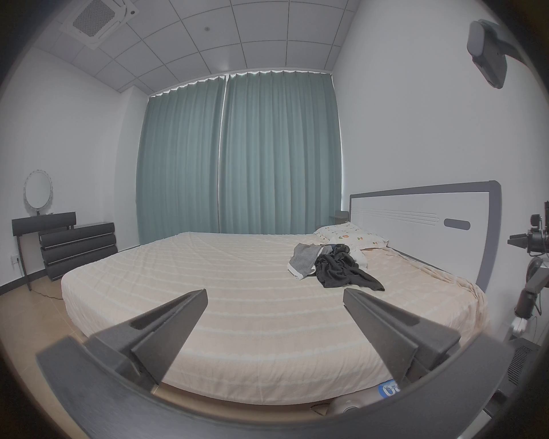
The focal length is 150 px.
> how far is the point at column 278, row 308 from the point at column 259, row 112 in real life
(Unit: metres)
About 2.310 metres.
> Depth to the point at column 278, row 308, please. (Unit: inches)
About 17.5 inches.
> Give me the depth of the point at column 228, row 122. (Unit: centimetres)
About 186.7 centimetres.
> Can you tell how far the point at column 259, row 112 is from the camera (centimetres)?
About 184.3 centimetres.
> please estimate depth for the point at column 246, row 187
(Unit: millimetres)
About 1970 millimetres.
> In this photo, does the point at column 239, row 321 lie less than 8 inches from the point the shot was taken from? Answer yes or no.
No.
